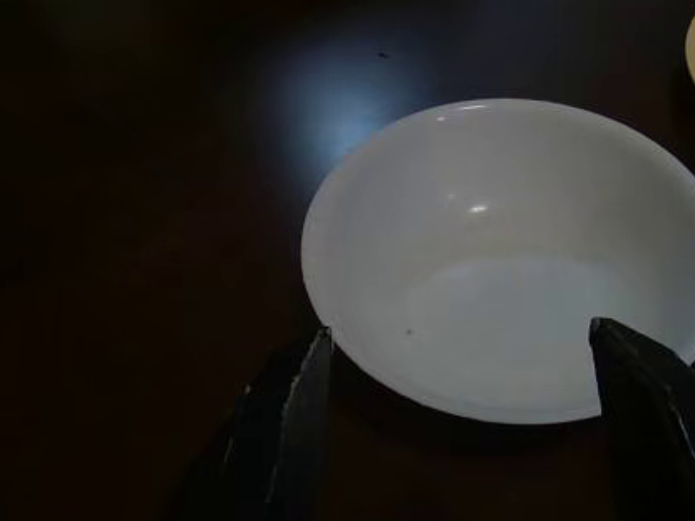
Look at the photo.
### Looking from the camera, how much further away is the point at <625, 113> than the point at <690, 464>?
Approx. 269 millimeters.

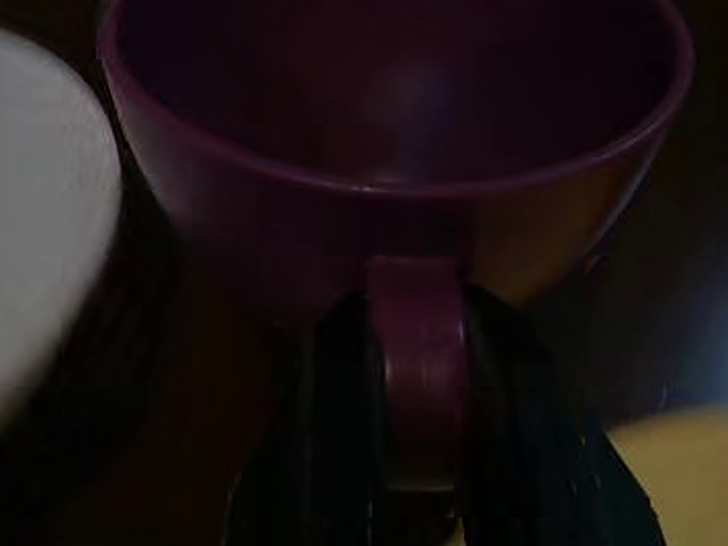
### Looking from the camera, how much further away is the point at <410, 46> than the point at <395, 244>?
Approx. 72 millimeters.

